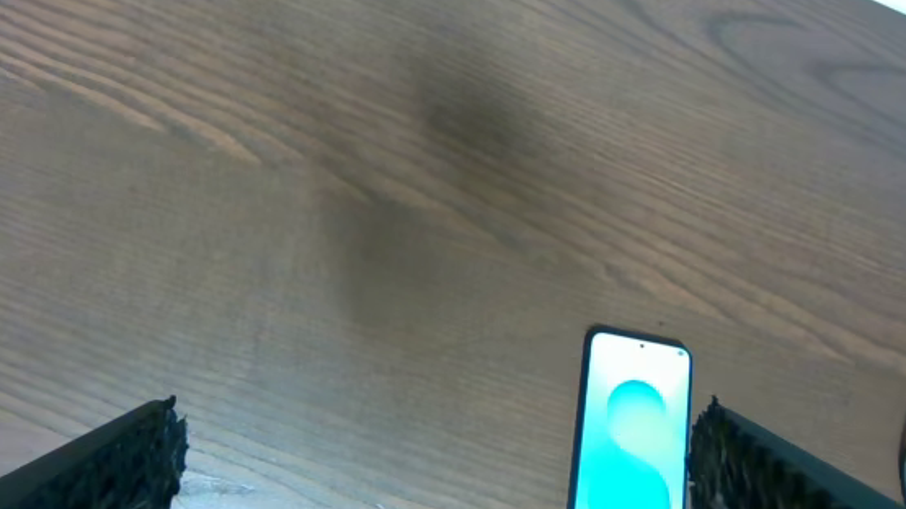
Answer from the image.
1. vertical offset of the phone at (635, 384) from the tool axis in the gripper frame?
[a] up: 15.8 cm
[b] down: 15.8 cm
b
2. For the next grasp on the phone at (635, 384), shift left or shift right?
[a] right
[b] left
a
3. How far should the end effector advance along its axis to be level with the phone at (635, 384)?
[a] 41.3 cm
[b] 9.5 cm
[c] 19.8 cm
c
